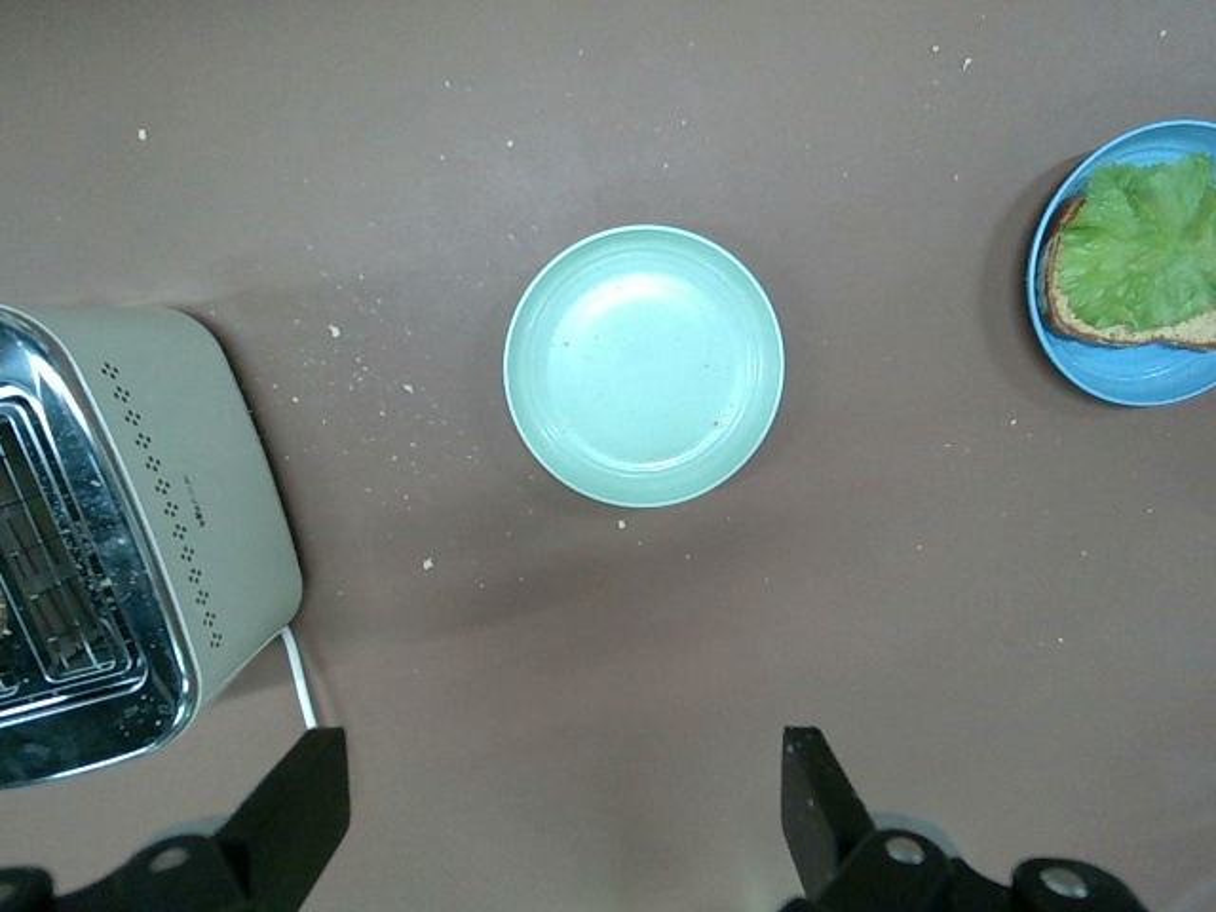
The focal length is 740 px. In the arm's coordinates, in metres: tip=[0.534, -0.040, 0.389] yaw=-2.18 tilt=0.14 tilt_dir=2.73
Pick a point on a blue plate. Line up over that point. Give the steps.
Blue plate: at (643, 361)
Going straight down, the gripper lands at: (585, 431)
Error right in the picture ≈ 0.043 m
Error up in the picture ≈ 0.051 m
Picture right, in the arm's axes = (cos(yaw), sin(yaw)) = (cos(-2.18), sin(-2.18)) = (-0.572, -0.820)
Picture up, in the arm's axes = (-sin(yaw), cos(yaw)) = (0.820, -0.572)
Move = error right × picture right + error up × picture up = 0.043 × (-0.572, -0.820) + 0.051 × (0.820, -0.572) = (0.017, -0.064) m
New position = tip + move = (0.534, -0.040) + (0.017, -0.064) = (0.551, -0.104) m
Distance to move = √(0.017² + (-0.064)²) = 0.066 m
Lined up already (within 0.02 m)? 0.066 ≥ 0.02, so no
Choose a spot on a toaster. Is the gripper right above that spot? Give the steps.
Toaster: at (149, 569)
Going straight down, the gripper lands at: (585, 431)
Error right in the picture ≈ -0.223 m
Error up in the picture ≈ -0.034 m
Picture right, in the arm's axes = (cos(yaw), sin(yaw)) = (cos(-2.18), sin(-2.18)) = (-0.572, -0.820)
Picture up, in the arm's axes = (-sin(yaw), cos(yaw)) = (0.820, -0.572)
Move = error right × picture right + error up × picture up = -0.223 × (-0.572, -0.820) + (-0.034) × (0.820, -0.572) = (0.100, 0.202) m
New position = tip + move = (0.534, -0.040) + (0.100, 0.202) = (0.634, 0.162) m
Distance to move = √(0.100² + 0.202²) = 0.225 m
Lined up (within 0.02 m)? 0.225 ≥ 0.02, so no
